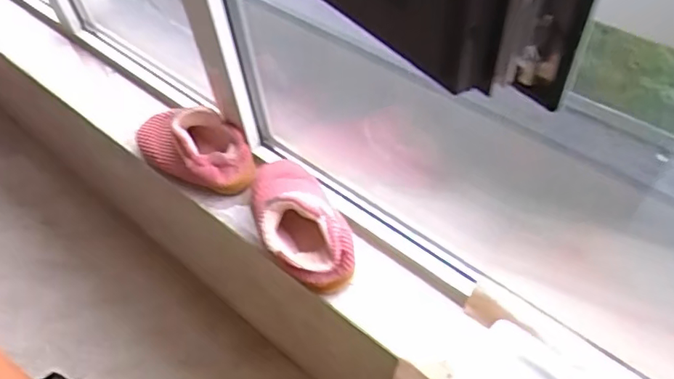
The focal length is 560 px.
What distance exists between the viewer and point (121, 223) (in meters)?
1.453

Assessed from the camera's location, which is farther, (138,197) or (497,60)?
(138,197)

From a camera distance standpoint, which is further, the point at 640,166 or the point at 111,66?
the point at 111,66

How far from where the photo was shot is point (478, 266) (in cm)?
80.9

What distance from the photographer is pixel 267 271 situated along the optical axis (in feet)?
3.188

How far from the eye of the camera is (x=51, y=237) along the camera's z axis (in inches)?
58.62

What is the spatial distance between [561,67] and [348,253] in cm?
57.7

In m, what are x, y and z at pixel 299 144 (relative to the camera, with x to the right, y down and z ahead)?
(-0.069, -0.084, 1.034)

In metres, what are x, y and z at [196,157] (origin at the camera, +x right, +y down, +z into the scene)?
(-0.237, -0.055, 0.942)

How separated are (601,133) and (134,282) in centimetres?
109.7

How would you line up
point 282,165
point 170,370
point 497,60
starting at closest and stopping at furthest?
1. point 497,60
2. point 282,165
3. point 170,370

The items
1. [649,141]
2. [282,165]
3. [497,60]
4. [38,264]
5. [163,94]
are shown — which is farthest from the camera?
[38,264]

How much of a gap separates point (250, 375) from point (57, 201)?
0.798 meters

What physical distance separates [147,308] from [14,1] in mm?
829

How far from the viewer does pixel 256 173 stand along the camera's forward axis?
928 mm

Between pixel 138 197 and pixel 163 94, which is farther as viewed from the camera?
pixel 138 197

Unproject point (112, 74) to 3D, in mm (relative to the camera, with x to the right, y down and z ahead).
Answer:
(-484, -249, 1206)

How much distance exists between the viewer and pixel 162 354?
128.6cm

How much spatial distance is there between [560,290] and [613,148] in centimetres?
21.8

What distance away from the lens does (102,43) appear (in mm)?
1217

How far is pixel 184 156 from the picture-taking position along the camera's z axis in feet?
3.121

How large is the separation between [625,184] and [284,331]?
70.7 centimetres

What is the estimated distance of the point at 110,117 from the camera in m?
1.227
